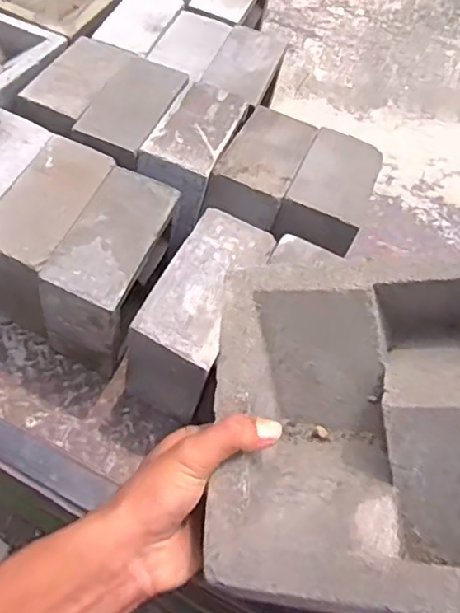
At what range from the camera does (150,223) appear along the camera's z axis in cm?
72.7

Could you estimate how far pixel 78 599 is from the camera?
366mm

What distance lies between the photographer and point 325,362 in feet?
1.41

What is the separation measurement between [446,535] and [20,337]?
24.69 inches

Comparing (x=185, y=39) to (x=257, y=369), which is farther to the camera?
(x=185, y=39)

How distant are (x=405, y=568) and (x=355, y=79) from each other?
111.0cm

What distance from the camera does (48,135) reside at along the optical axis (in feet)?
2.52

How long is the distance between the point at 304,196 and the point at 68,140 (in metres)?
0.32

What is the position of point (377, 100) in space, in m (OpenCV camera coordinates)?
(0.297, -0.429, 1.235)

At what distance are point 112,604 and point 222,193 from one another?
0.54 metres

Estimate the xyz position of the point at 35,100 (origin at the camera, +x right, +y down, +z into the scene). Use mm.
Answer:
(-274, -291, 779)

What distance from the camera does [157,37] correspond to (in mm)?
945

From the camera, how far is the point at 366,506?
37.6 cm

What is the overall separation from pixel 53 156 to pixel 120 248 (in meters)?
0.17

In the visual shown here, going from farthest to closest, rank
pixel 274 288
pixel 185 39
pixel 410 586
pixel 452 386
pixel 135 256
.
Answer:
pixel 185 39 → pixel 135 256 → pixel 274 288 → pixel 452 386 → pixel 410 586

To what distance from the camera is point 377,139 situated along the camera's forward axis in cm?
120.2

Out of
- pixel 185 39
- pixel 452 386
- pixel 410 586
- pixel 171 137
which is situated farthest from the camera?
pixel 185 39

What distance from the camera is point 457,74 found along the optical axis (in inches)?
51.00

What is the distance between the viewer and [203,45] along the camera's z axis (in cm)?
95.7

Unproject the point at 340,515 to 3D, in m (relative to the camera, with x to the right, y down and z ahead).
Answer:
(0.059, 0.114, 0.372)

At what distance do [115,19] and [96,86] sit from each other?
20.2cm

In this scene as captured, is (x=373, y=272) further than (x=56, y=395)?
No

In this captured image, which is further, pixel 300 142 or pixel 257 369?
pixel 300 142
